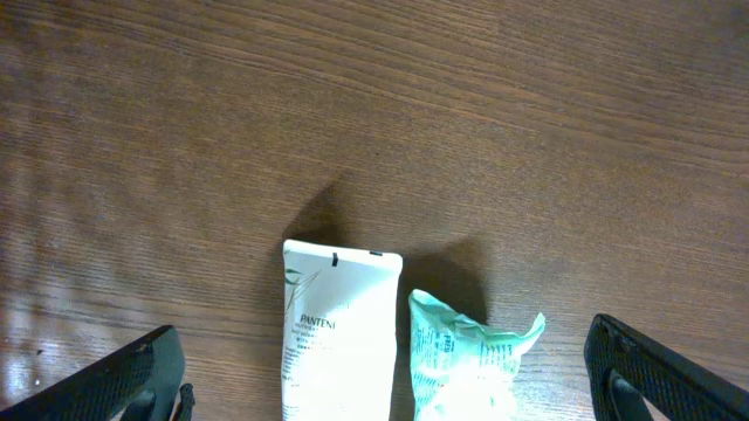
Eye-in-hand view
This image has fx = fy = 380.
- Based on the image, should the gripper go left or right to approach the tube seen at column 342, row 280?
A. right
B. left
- B.
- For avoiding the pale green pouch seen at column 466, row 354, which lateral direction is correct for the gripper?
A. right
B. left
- B.
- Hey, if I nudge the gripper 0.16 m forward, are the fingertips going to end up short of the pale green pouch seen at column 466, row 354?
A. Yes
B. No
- B.
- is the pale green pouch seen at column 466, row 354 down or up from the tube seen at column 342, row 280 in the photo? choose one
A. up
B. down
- B.
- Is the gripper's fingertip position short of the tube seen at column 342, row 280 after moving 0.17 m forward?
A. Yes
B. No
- B.
